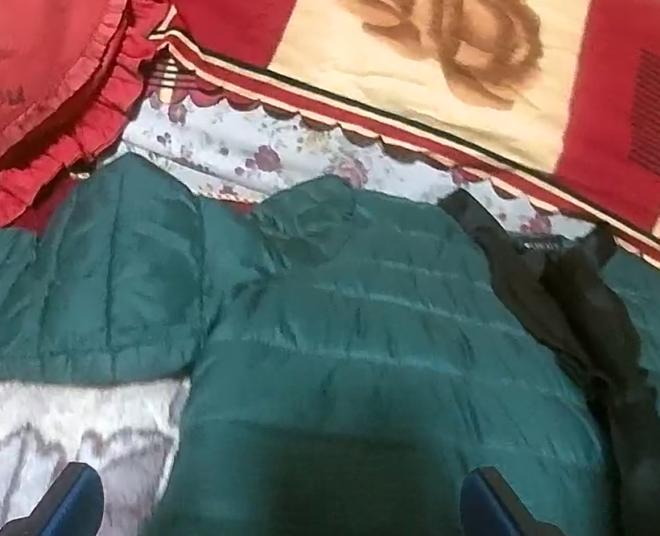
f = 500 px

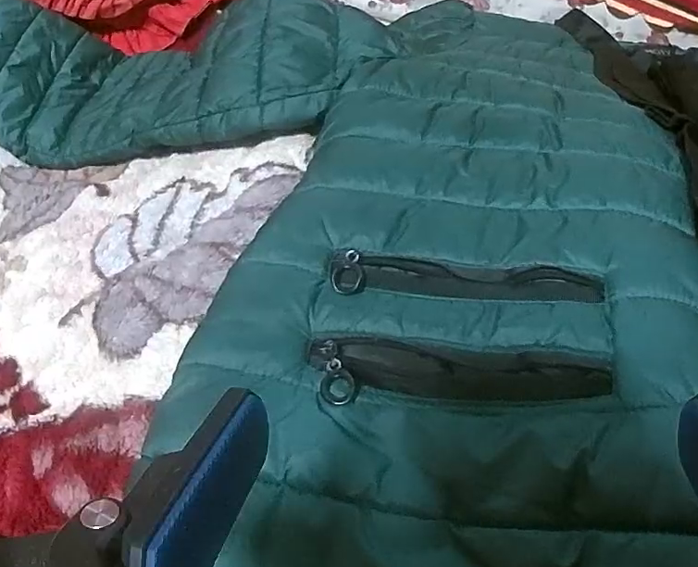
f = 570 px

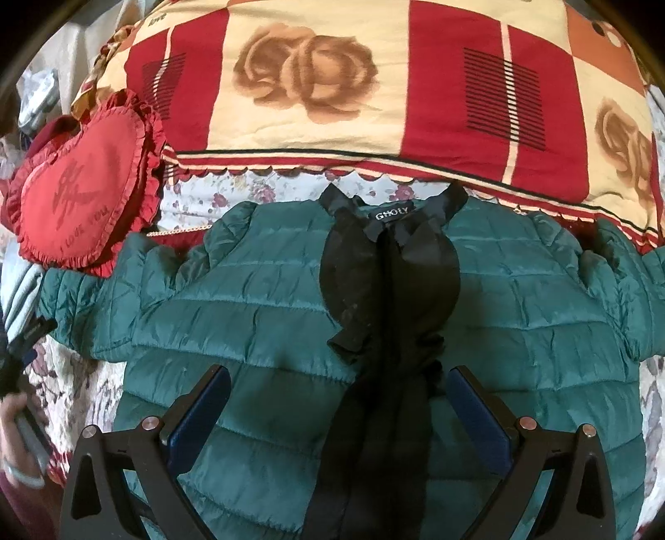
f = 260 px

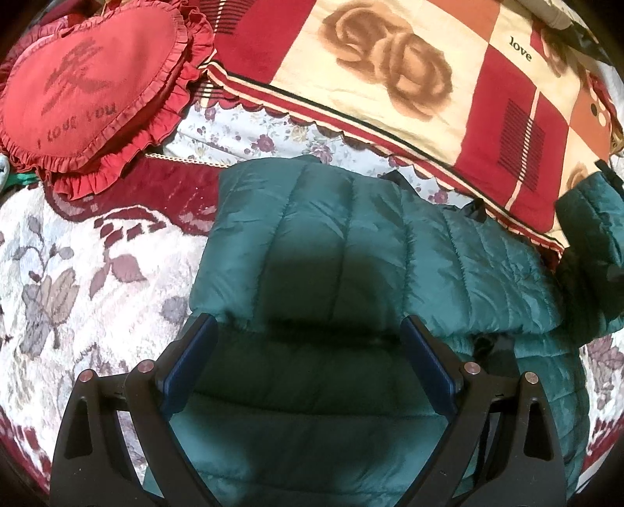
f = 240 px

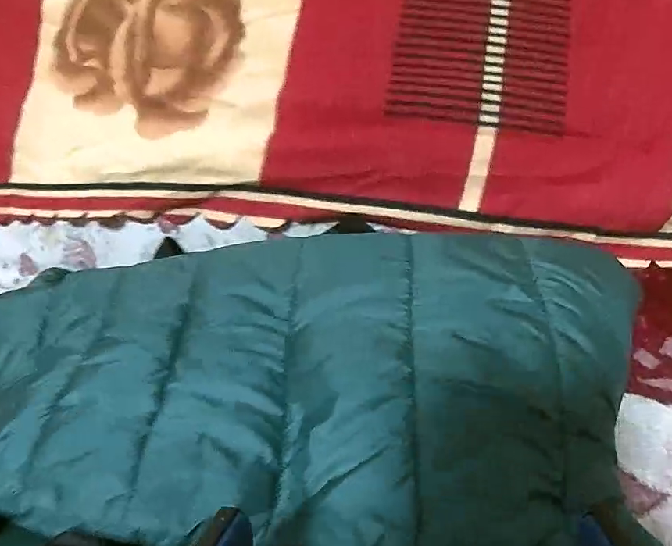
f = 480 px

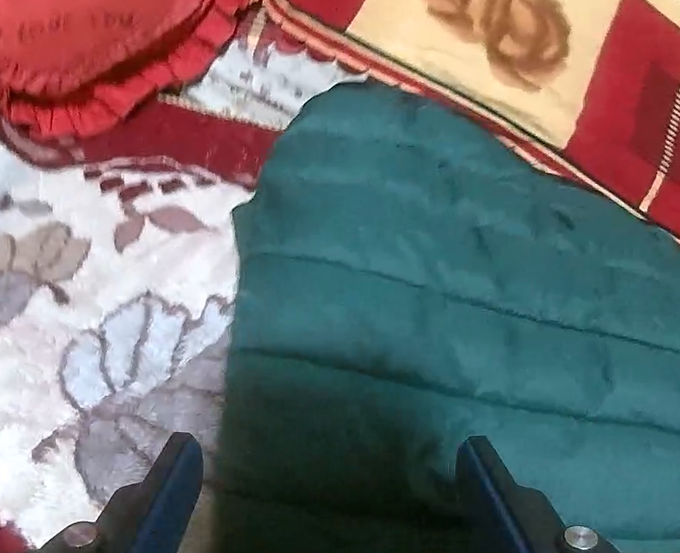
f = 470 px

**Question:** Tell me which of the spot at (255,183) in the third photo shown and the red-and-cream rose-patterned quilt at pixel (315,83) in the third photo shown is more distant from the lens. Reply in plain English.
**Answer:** Looks like the spot at (255,183) in the third photo shown.

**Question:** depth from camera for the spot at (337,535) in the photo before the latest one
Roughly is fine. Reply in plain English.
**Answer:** It's 5 inches away.

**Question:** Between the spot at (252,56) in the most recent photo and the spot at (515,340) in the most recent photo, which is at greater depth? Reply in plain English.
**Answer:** The spot at (252,56) in the most recent photo, it's more distant.

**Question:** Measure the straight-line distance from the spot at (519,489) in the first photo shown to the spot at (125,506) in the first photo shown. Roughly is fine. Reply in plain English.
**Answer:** 7 inches

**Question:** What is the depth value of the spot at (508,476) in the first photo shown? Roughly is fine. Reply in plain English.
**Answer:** It's 7 inches away.

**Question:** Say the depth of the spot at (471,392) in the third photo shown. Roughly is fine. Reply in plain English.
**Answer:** The camera is 3 inches from the spot at (471,392) in the third photo shown.

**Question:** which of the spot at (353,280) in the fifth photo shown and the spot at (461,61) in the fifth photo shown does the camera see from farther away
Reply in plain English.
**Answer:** The spot at (461,61) in the fifth photo shown lies farther out.

